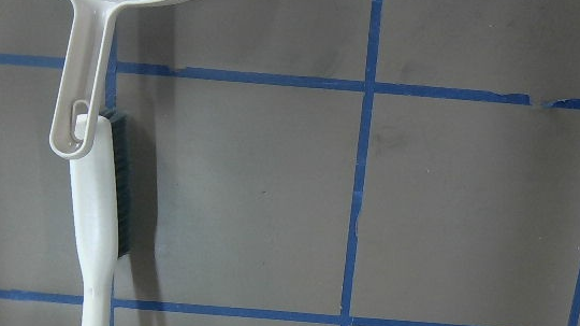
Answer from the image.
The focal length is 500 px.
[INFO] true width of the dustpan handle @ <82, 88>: 3.2cm
